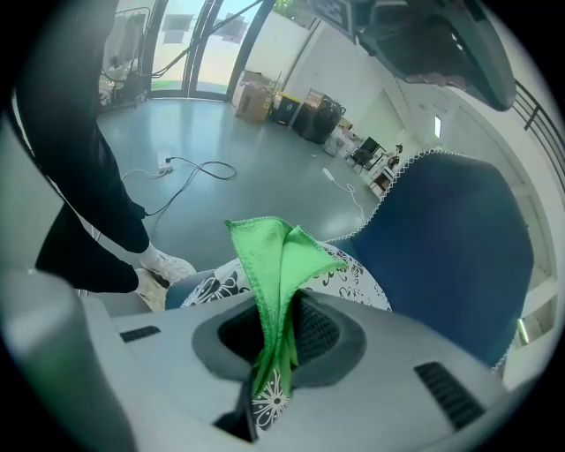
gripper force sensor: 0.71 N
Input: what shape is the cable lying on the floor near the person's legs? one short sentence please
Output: it's a loose, curvy loop.
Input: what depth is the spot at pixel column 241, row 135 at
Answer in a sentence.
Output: Along the camera's viewing axis, the spot at pixel column 241, row 135 is 1.29 m out.
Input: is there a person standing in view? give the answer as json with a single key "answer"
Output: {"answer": "yes"}
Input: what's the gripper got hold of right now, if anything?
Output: a green cloth
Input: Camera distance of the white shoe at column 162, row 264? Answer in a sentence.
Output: The white shoe at column 162, row 264 is at a depth of 0.36 m.
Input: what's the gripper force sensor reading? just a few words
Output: 0.71 N
